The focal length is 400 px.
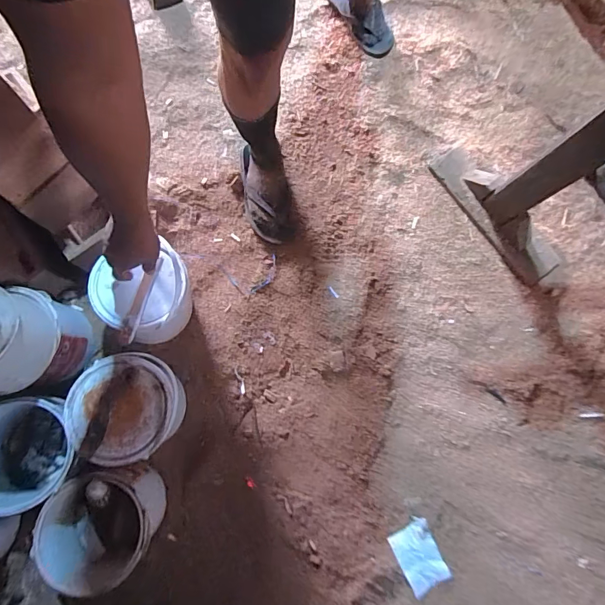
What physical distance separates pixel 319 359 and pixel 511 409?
0.465 m

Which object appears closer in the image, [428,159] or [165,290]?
[165,290]

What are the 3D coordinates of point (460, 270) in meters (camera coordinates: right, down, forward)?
(0.401, -0.085, 1.040)

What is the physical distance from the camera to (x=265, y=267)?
100.1cm

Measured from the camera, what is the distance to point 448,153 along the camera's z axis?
1.087m

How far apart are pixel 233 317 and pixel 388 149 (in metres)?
0.611

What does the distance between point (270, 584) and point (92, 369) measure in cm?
56.7

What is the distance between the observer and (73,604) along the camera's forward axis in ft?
2.668

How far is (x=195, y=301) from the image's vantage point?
97.6 cm

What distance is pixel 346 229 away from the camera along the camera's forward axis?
3.416 ft

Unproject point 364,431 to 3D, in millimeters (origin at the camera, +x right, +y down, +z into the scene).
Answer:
(141, 289, 950)

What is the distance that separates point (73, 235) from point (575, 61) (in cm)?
143.1

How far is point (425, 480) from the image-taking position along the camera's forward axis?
942 millimetres

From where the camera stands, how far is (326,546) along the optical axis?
0.888 m

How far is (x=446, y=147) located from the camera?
1.088 m

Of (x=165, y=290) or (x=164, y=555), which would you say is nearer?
(x=165, y=290)

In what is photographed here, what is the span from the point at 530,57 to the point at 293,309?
1001 mm

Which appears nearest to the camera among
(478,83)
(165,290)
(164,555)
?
(165,290)

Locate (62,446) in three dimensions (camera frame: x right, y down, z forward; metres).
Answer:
(-0.497, 0.294, 0.845)

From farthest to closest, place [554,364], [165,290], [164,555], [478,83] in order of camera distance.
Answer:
[478,83], [554,364], [164,555], [165,290]

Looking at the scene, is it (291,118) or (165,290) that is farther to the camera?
(291,118)

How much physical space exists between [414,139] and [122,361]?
2.971ft

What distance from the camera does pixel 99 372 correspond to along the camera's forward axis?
715 mm
